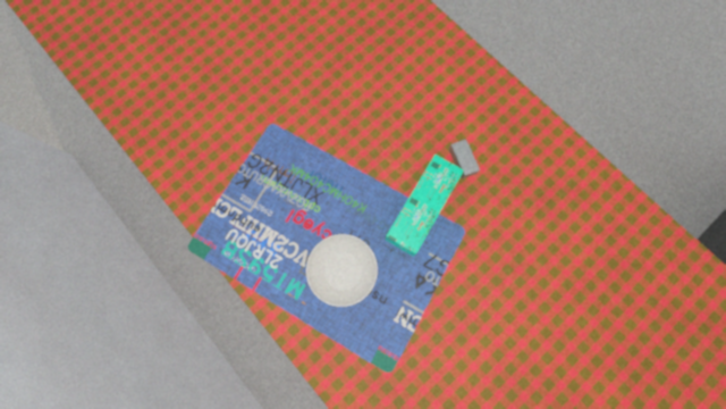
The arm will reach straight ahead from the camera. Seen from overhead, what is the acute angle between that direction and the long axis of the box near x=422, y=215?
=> 35 deg
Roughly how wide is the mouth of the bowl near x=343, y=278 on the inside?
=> 106 mm
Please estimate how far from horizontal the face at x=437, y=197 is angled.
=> 0 deg
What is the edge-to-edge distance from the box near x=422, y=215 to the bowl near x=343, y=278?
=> 32 mm
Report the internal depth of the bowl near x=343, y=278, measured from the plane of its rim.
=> 32 mm
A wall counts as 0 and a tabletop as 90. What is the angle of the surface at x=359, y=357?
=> 89 deg
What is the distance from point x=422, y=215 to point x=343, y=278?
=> 163 mm
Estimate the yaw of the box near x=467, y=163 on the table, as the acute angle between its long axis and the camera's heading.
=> 16 deg
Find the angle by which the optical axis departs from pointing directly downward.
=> 13 deg
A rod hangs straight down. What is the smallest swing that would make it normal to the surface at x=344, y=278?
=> 0 deg
